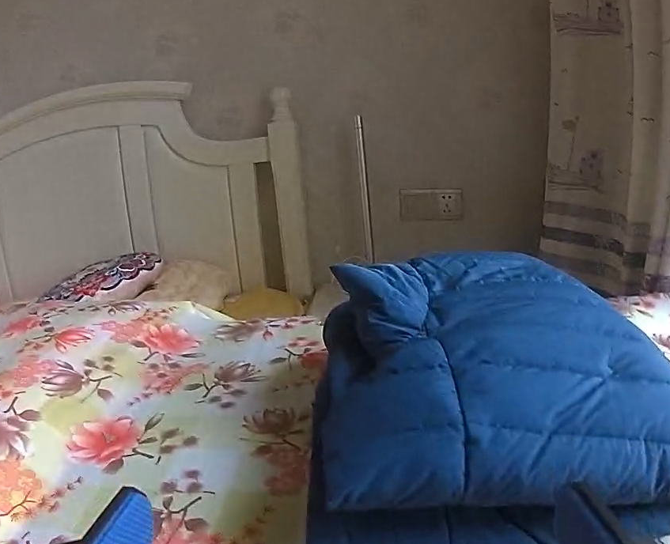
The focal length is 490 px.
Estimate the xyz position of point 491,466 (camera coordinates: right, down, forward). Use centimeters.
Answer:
(7.3, 8.9, 20.6)

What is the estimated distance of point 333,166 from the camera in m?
1.316

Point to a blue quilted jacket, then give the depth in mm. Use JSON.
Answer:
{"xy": [499, 403], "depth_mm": 225}

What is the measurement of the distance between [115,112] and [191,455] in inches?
48.17

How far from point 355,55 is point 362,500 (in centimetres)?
125.1

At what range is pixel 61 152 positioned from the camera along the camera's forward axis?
4.292ft

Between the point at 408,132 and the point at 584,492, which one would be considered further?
the point at 408,132

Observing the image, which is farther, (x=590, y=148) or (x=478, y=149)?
(x=478, y=149)

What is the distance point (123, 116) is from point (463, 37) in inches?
38.18

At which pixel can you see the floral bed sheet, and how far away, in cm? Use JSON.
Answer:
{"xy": [79, 433], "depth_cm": 39.7}

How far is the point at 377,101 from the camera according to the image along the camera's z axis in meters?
1.272

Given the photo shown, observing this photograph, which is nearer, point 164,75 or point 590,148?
point 590,148

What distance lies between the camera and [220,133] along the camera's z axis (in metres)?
1.310

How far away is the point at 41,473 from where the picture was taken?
33.7 cm

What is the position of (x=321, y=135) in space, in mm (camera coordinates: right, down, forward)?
(-38, -374, 1299)

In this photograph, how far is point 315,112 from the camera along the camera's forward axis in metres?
1.287

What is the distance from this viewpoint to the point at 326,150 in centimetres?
130.8

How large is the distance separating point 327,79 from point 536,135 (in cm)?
59.4

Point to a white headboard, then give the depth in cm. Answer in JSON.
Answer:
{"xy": [103, 181], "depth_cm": 132.7}

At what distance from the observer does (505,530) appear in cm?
22.1
